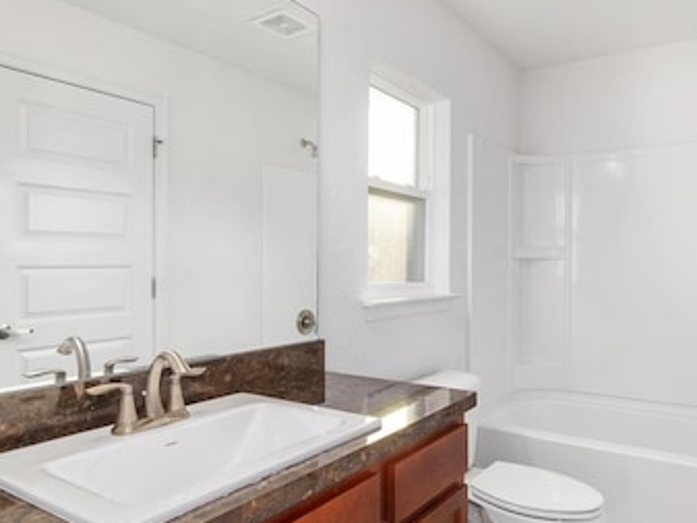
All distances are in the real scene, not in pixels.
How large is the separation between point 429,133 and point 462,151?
0.21 meters

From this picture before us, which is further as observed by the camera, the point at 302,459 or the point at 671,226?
the point at 671,226

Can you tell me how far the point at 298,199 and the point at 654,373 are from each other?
2.28m

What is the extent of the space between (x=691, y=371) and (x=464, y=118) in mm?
1825

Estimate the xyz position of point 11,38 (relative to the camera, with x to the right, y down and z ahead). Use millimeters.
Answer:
(-645, -440, 1174)

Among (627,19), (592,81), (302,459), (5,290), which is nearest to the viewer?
(302,459)

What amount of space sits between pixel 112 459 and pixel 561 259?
2.66 m

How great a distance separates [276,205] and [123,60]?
1.72ft

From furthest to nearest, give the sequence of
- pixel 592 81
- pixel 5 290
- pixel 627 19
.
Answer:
pixel 592 81
pixel 627 19
pixel 5 290

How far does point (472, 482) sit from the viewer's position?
196cm

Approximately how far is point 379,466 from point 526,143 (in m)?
2.67

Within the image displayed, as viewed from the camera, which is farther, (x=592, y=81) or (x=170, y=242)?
(x=592, y=81)

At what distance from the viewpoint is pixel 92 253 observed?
4.18ft

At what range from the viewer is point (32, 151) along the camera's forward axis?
120cm

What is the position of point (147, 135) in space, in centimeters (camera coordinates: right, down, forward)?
(-46, -30, 137)

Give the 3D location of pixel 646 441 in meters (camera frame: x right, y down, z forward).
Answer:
(1.66, 1.00, 2.69)

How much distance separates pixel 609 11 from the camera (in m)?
2.42

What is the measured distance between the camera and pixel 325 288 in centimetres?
178

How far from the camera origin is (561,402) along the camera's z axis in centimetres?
299

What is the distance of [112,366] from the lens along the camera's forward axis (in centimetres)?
129

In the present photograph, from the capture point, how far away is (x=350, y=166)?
73.8 inches

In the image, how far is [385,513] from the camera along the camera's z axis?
1.11m

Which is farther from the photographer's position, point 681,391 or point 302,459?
point 681,391
